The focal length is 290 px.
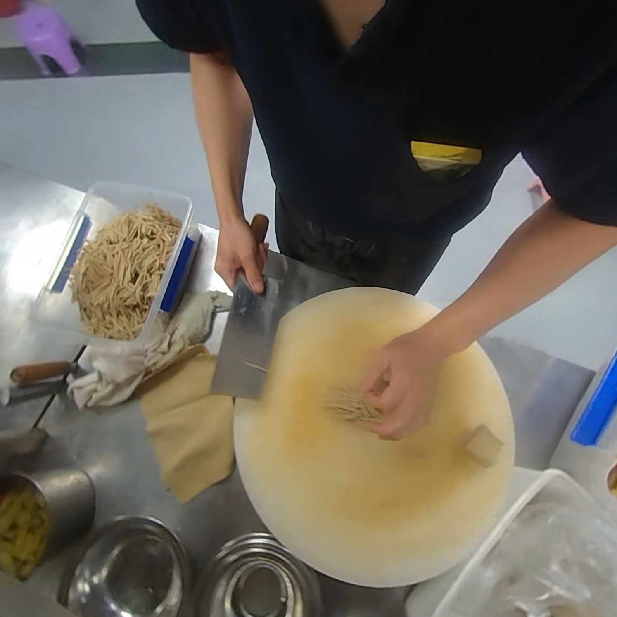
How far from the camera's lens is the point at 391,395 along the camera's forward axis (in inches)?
15.02

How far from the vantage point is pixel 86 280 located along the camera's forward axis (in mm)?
543

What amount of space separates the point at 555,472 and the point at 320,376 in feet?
1.208

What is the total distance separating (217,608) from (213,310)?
455 millimetres

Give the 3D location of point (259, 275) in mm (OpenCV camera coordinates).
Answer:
(-81, -55, 491)

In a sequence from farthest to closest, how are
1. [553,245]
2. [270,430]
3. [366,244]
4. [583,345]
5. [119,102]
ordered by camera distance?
[119,102] > [583,345] > [270,430] > [366,244] > [553,245]

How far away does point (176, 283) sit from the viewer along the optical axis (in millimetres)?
553

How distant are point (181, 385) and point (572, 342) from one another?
5.714 feet

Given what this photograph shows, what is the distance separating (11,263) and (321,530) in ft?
2.652

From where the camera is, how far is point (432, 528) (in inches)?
16.38

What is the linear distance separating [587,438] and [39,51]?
2.965 metres

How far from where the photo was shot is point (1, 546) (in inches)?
17.61

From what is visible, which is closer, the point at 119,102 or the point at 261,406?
the point at 261,406

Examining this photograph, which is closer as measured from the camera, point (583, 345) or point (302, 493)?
point (302, 493)

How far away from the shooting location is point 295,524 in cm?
42.3

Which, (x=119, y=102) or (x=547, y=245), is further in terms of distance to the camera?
(x=119, y=102)

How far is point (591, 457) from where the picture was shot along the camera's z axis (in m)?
0.443

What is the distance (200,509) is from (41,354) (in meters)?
0.429

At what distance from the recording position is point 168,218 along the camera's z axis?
0.627 m

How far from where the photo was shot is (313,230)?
45.4 centimetres

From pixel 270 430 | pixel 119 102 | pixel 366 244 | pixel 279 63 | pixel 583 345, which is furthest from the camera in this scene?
pixel 119 102

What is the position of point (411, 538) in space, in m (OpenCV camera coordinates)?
(0.144, 0.323, 0.413)

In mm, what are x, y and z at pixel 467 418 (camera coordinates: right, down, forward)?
(249, 172, 462)
